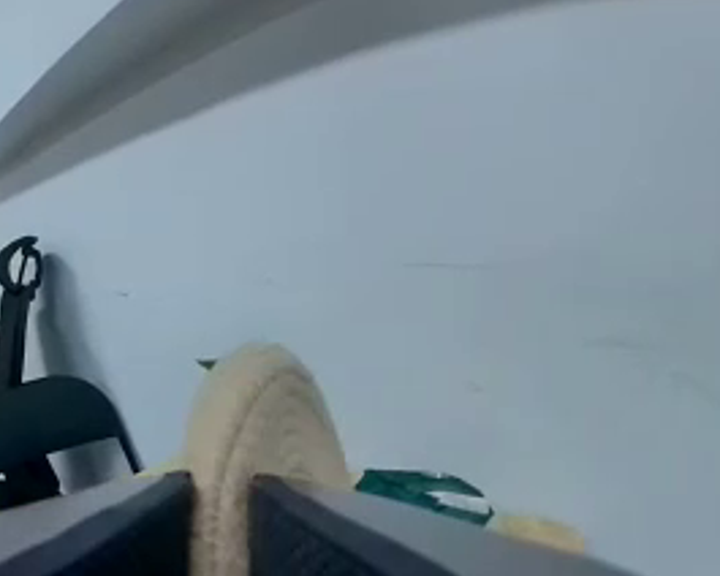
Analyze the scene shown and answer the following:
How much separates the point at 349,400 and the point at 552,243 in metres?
0.34

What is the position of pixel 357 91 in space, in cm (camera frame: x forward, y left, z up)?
(51.8, -0.7, 25.5)

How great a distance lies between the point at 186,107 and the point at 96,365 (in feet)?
2.49

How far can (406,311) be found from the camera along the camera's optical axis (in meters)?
0.54

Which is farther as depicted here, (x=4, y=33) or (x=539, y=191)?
(x=4, y=33)

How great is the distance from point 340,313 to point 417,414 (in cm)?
16.8

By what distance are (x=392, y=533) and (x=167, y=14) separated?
0.75 metres

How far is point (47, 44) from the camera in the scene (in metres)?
0.59

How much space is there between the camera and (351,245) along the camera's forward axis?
21.97 inches

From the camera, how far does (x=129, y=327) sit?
2.788 ft

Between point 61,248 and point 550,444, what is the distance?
1.23 metres

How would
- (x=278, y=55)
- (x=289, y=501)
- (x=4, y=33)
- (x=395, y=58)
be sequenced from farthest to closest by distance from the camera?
(x=4, y=33), (x=278, y=55), (x=395, y=58), (x=289, y=501)

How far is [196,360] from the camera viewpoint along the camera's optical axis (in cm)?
74.3

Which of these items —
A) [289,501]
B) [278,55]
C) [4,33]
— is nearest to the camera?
[289,501]

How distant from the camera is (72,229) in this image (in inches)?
36.78

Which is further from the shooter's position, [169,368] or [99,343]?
[99,343]

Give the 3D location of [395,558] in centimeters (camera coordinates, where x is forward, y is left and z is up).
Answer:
(7.5, -1.0, -5.2)

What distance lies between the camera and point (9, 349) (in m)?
0.78

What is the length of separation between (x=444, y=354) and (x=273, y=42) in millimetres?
503

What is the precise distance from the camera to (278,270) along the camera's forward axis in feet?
2.04

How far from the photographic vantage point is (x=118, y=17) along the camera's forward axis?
1.669 ft

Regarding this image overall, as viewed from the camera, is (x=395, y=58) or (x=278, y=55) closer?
(x=395, y=58)

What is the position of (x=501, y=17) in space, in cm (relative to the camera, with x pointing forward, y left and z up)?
(42.6, -17.4, 29.3)
